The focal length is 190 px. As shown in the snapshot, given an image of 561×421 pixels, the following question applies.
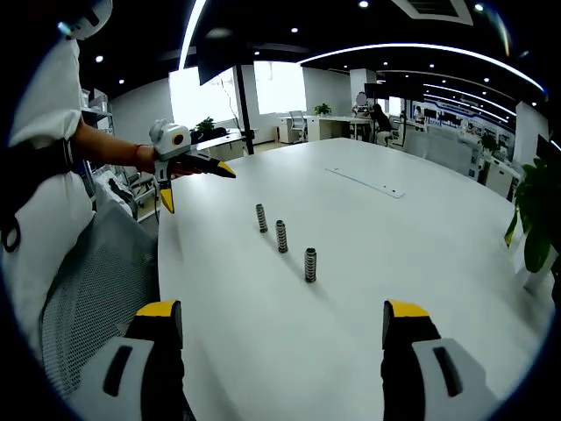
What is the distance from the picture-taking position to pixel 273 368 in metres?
0.151

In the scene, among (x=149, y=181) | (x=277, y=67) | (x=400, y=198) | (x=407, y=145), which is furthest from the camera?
(x=277, y=67)

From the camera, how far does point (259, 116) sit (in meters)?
4.546

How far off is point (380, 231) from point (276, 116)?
5.335 m

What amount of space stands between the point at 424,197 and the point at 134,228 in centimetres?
75.3

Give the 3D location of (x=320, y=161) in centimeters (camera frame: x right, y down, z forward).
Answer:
(14.9, -22.9, 72.5)

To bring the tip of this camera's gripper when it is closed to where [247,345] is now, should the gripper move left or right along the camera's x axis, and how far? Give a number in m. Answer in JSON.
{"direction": "left", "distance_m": 0.047}

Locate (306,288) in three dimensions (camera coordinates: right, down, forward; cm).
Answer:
(3.1, 9.8, 24.5)

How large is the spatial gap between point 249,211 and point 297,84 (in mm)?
5724

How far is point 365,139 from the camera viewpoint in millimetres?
3726

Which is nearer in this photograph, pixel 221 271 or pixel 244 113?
pixel 221 271

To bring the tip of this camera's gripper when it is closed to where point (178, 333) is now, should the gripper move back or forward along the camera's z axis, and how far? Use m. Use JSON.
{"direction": "back", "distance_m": 0.056}

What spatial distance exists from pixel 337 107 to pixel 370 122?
2736 mm

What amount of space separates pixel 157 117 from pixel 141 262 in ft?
15.114

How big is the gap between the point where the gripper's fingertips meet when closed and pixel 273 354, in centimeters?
10.2

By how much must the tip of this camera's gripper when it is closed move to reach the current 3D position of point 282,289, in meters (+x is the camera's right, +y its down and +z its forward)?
(-0.006, 0.039, 0.121)

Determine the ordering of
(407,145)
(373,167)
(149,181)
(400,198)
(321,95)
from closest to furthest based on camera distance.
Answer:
(400,198), (373,167), (407,145), (149,181), (321,95)

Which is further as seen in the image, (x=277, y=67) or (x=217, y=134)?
(x=277, y=67)

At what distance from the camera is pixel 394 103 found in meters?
4.324

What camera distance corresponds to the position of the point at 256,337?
0.187 m

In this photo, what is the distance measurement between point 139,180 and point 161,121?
311.9 cm

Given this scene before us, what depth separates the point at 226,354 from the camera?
16.6 centimetres

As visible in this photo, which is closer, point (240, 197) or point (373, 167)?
point (240, 197)

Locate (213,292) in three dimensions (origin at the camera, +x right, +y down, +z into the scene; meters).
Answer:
(-0.105, 0.111, 0.246)

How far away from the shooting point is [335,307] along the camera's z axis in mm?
213

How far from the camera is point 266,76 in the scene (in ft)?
13.191

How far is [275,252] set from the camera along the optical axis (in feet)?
1.023
